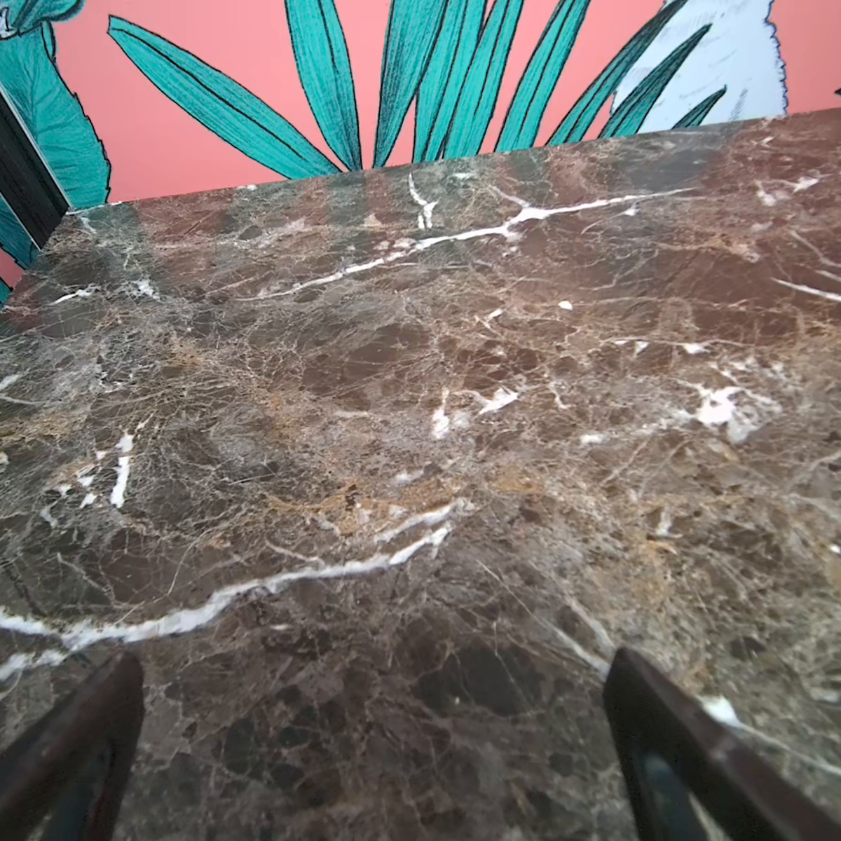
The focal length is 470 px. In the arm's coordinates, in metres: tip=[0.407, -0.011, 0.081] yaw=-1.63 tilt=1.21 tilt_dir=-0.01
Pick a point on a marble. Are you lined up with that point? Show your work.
Marble: pixel (380, 439)
Going straight down, the gripper lands at: (394, 743)
Gap right in the image ≈ -0.001 m
Gap up in the image ≈ 0.107 m
Image right, in the arm's axes = (cos(yaw), sin(yaw)) = (cos(-1.63), sin(-1.63)) = (-0.059, -0.998)
Image up, in the arm's axes = (-sin(yaw), cos(yaw)) = (0.998, -0.059)
Move = gap right × image right + gap up × image up = -0.001 × (-0.059, -0.998) + 0.107 × (0.998, -0.059) = (0.107, -0.005) m
Target = tip + move = (0.407, -0.011) + (0.107, -0.005) = (0.514, -0.016) m
Distance to move = √(0.107² + (-0.005)²) = 0.107 m
Lined up (within 0.02 m)? 0.107 ≥ 0.02, so no
